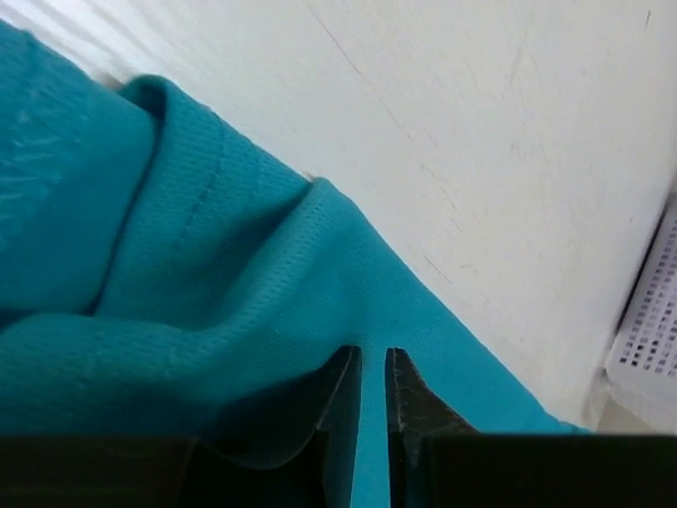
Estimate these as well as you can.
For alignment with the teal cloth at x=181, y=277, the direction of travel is left.
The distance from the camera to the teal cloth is 3.8 inches.
